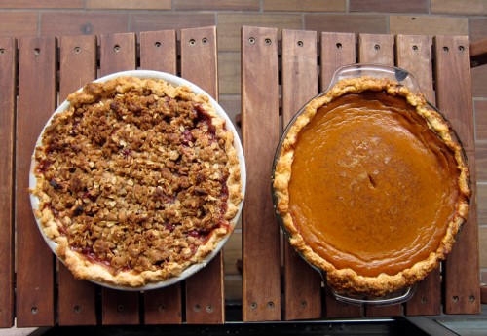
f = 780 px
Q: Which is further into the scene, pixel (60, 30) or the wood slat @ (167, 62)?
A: Pixel (60, 30).
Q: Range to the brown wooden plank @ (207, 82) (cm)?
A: Approximately 97.3 centimetres.
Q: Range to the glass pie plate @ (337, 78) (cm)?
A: Approximately 94.6 centimetres.
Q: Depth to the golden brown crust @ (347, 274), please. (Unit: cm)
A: Approximately 88.7 centimetres.
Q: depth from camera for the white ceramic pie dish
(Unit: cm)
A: Approximately 90.8 centimetres.
